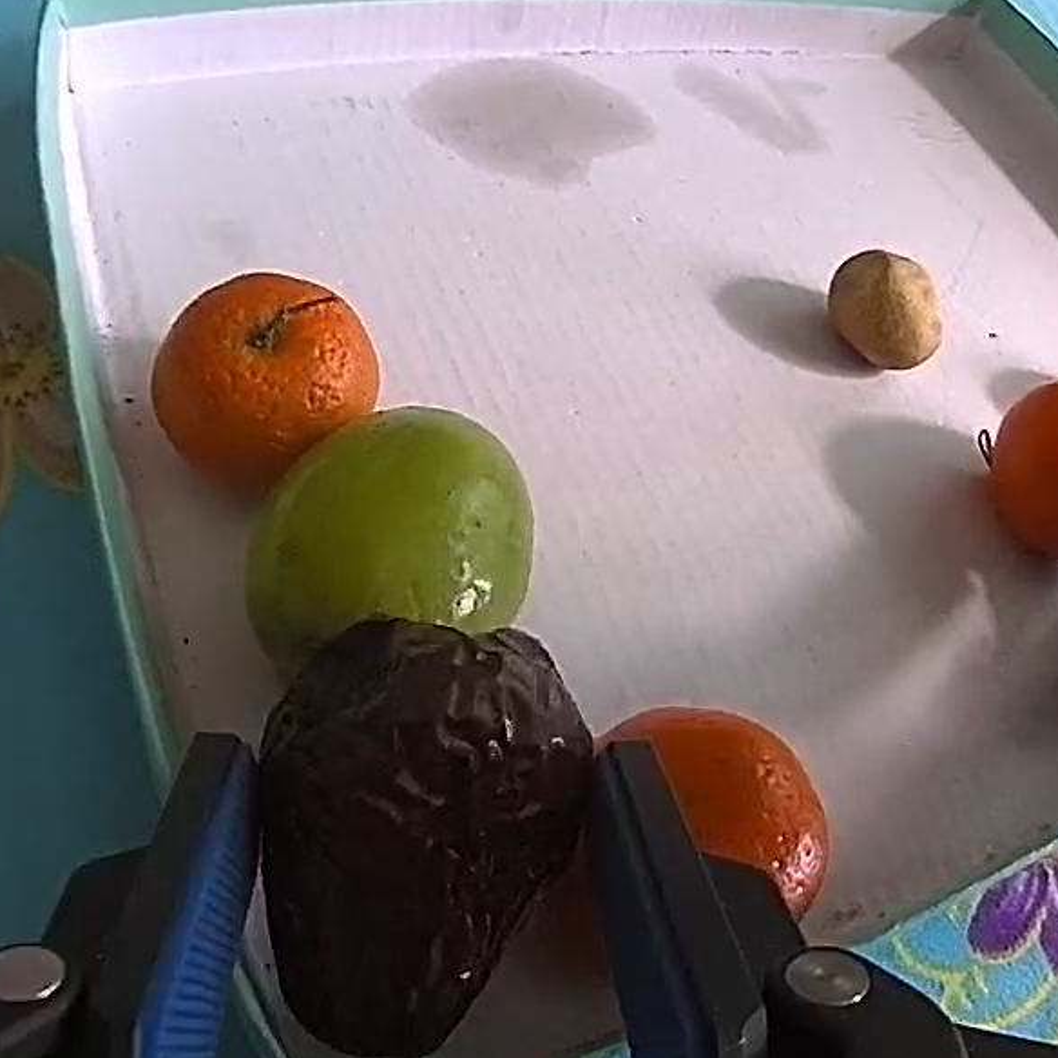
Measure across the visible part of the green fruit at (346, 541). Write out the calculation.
True size ≈ 4.1 cm
Endpoints: (244, 565), (530, 499)
Apparent size = √((530 - 244)² + (565 - 499)²) = 294 px
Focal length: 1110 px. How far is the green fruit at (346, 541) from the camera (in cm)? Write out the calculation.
Depth = focal length × true size / apparent size = 1110 × 4.1 / 294 = 15.5 cm
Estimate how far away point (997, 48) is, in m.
0.31
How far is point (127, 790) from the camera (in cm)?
15.5
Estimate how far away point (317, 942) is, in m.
0.11
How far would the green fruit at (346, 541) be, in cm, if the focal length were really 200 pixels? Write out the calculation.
Depth = focal length × true size / apparent size = 200 × 4.1 / 294 = 2.8 cm
